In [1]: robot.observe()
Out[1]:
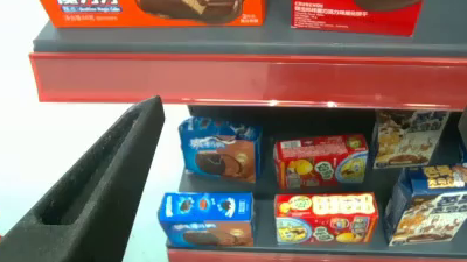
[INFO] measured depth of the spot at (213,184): 628mm.
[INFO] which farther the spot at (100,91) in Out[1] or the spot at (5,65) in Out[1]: The spot at (5,65) in Out[1].
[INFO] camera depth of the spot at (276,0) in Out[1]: 295mm.
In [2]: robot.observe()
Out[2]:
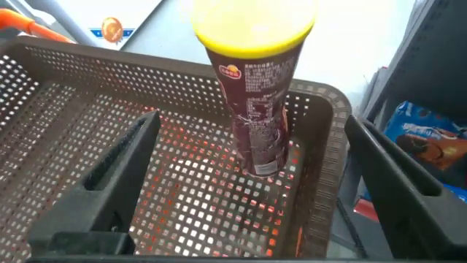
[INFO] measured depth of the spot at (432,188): 80mm.
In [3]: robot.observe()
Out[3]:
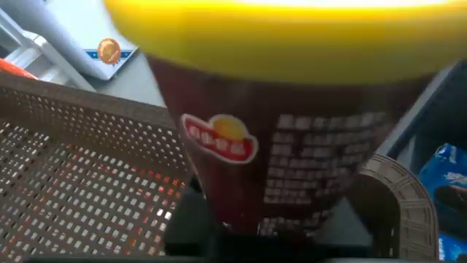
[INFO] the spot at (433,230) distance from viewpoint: 131mm.
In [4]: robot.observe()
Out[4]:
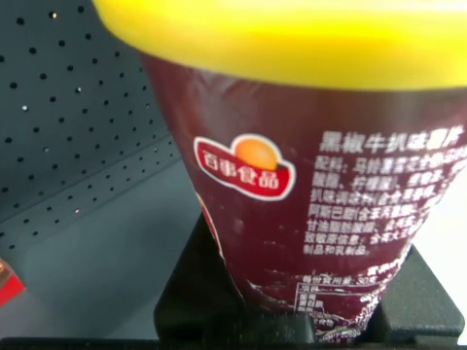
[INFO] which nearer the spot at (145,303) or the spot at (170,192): The spot at (145,303).
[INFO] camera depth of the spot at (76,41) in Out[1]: 293mm.
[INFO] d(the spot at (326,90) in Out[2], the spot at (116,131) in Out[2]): 296mm.
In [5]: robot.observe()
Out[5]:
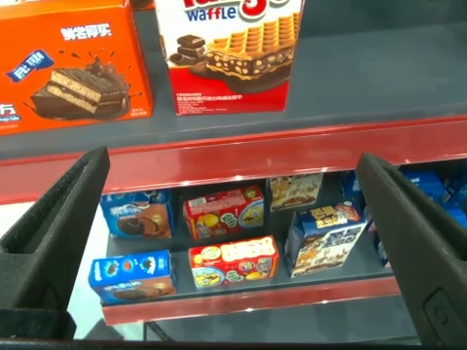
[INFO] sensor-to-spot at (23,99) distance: 224mm.
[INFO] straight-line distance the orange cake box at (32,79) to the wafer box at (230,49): 138mm.
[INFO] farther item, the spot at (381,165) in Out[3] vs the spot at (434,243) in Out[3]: The spot at (381,165) in Out[3].
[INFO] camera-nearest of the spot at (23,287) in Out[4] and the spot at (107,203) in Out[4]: The spot at (23,287) in Out[4].
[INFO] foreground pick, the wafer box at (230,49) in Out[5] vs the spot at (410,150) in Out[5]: The wafer box at (230,49) in Out[5].
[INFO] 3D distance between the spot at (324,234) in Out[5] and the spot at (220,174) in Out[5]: 277mm.
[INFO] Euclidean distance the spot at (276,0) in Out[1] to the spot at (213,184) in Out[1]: 386mm.
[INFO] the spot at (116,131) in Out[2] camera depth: 362mm.
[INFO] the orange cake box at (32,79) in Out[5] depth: 213mm.
